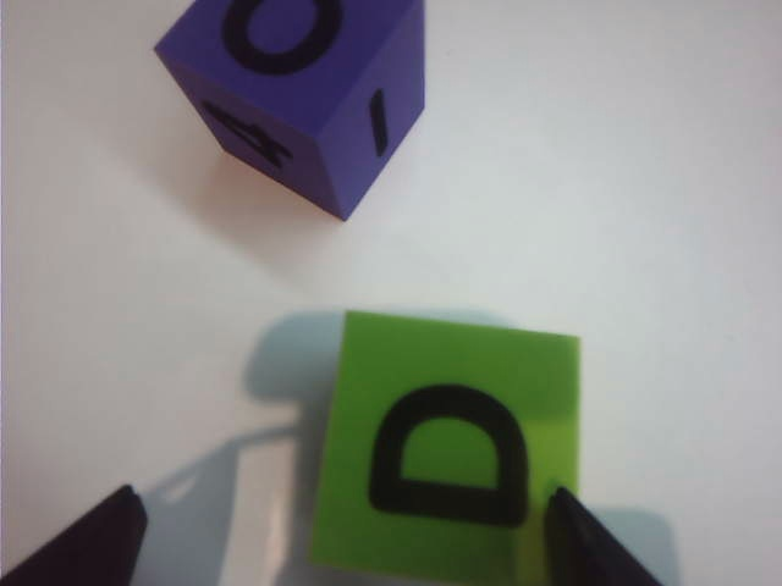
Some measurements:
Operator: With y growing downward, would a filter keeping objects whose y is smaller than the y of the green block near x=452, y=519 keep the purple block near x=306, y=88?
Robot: yes
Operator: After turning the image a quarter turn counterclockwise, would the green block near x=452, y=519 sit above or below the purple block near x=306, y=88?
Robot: above
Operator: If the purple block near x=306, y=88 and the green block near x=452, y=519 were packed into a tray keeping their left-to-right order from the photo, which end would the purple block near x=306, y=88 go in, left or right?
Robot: left
